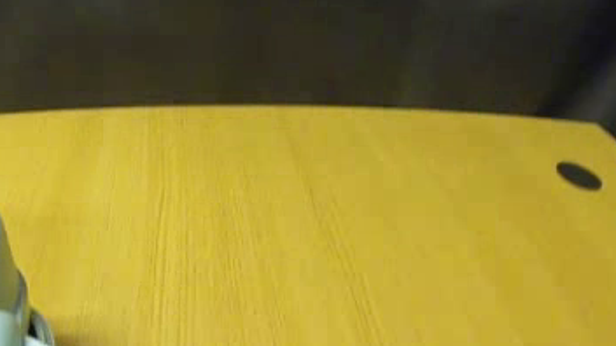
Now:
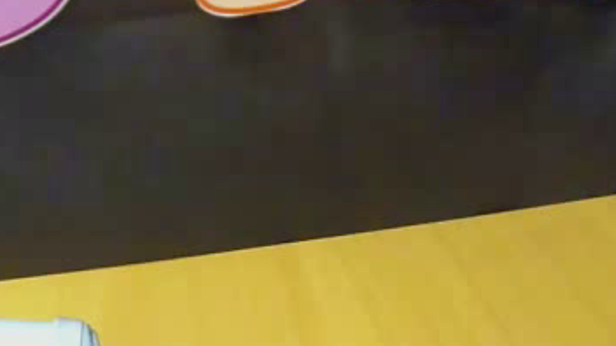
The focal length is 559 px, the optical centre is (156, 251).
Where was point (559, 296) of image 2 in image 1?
[422, 200]
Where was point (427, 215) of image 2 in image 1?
[277, 104]
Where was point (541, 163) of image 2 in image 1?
[433, 63]
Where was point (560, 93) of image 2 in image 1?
out of view
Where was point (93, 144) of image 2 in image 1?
out of view
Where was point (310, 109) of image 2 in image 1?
out of view
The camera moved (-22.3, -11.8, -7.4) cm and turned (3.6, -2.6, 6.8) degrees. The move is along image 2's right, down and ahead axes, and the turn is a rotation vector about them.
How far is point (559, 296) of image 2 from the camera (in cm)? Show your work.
Match in image 1: (422, 200)
Lens distortion: too large to triangulate
Depth by eye ~ 55.3 cm
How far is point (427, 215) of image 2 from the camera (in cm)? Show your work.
Match in image 1: (277, 104)
Lens distortion: too large to triangulate
Depth by eye ~ 69.9 cm
